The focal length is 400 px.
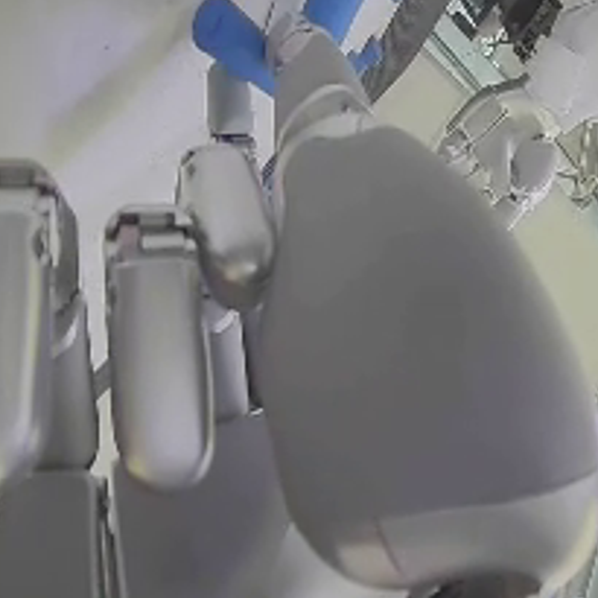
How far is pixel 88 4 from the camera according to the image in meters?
0.08

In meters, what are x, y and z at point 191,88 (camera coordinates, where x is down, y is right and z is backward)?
(-0.070, -0.047, -0.153)

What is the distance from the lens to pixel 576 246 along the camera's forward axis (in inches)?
41.29

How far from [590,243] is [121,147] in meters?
1.34

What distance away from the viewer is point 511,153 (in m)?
0.33

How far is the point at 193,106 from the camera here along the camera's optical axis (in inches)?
6.49

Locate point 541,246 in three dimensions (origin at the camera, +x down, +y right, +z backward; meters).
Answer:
(-0.095, 0.736, -1.066)

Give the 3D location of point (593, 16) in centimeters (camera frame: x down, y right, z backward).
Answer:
(-18.8, 27.1, -25.2)

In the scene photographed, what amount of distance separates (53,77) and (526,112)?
37.2cm

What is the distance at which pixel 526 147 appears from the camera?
0.32m

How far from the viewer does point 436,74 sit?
1.06 metres

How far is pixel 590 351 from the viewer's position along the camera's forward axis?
106.8cm

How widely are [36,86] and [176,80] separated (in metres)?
0.06

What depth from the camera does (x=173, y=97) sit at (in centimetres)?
14.7

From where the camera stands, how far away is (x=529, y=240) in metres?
1.08

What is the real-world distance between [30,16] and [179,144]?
11.1cm
